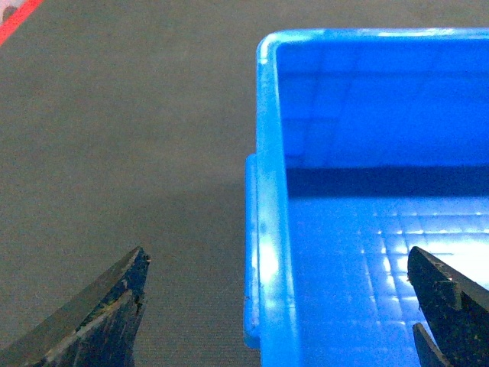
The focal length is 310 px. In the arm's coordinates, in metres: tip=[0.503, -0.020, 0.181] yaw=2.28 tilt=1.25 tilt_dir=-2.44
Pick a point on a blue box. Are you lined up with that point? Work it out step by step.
Blue box: pixel (367, 170)
Spot straight below the gripper: (275, 297)
Offset right in the image ≈ 0.127 m
Offset up in the image ≈ 0.202 m
Image right, in the arm's axes = (cos(yaw), sin(yaw)) = (cos(2.28), sin(2.28)) = (-0.651, 0.759)
Image up, in the arm's axes = (-sin(yaw), cos(yaw)) = (-0.759, -0.651)
Move = offset right × image right + offset up × image up = 0.127 × (-0.651, 0.759) + 0.202 × (-0.759, -0.651) = (-0.236, -0.035) m
Target = tip + move = (0.503, -0.020) + (-0.236, -0.035) = (0.267, -0.055) m
Length of the move = √((-0.236)² + (-0.035)²) = 0.239 m
Lined up (within 0.02 m)? 0.239 ≥ 0.02, so no
